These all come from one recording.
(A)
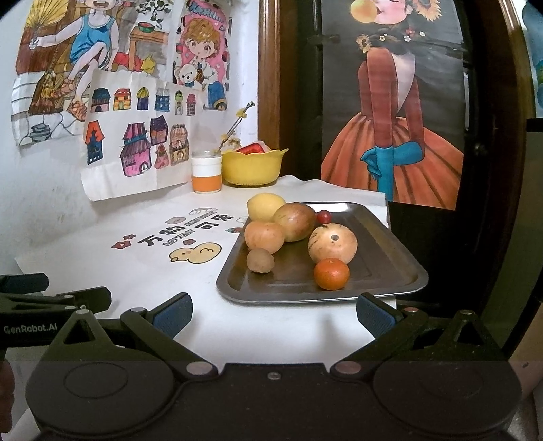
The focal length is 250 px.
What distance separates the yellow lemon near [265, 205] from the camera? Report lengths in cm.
36.9cm
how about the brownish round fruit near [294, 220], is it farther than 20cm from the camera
yep
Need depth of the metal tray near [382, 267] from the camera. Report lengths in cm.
26.4cm
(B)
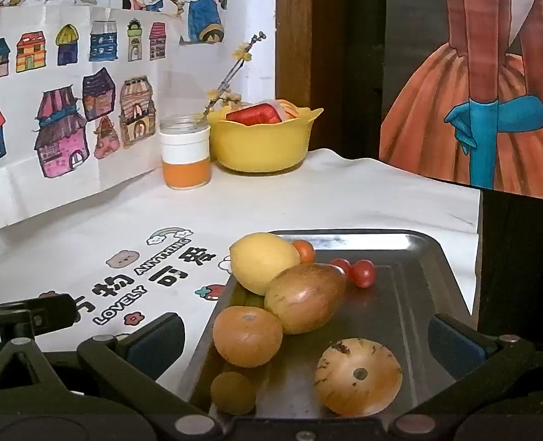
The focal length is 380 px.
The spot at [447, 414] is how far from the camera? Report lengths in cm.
5.4cm
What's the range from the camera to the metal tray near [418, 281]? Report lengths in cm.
33.4cm
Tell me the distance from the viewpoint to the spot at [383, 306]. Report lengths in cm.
31.2cm
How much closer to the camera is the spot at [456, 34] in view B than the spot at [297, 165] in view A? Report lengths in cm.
30.2cm
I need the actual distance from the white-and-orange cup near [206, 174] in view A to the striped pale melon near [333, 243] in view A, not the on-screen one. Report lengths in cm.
46.2cm
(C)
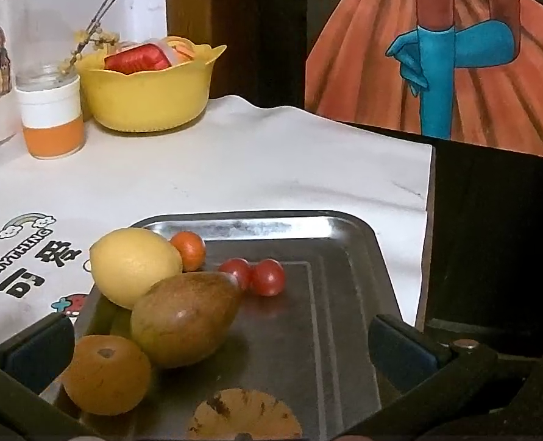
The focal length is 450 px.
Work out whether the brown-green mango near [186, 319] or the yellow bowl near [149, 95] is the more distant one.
the yellow bowl
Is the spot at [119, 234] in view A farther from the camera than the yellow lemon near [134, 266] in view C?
yep
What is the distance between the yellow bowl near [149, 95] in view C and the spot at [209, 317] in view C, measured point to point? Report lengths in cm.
37.1cm
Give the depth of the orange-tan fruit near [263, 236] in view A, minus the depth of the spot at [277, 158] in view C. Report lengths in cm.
-23.9cm
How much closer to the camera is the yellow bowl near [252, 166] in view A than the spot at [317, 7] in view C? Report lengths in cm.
15.1cm
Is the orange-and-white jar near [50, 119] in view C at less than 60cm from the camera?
yep
